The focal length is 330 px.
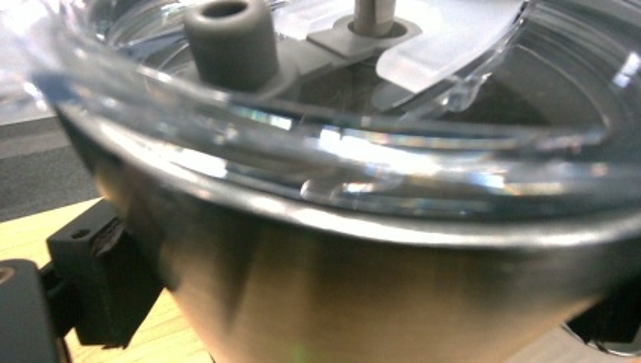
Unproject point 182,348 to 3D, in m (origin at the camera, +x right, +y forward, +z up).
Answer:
(-0.122, 0.291, -0.150)

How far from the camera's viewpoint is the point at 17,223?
383 millimetres

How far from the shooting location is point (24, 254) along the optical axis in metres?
0.353

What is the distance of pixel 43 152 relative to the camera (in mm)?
1398

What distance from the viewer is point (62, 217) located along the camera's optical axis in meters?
0.392

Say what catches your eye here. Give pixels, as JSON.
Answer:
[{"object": "cup", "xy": [393, 256]}]

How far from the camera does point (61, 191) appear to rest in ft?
4.080

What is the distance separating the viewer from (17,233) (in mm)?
372

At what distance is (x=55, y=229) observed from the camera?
1.242ft

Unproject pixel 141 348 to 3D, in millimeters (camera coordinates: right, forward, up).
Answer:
(-158, 290, -150)

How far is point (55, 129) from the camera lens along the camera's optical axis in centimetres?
151.5
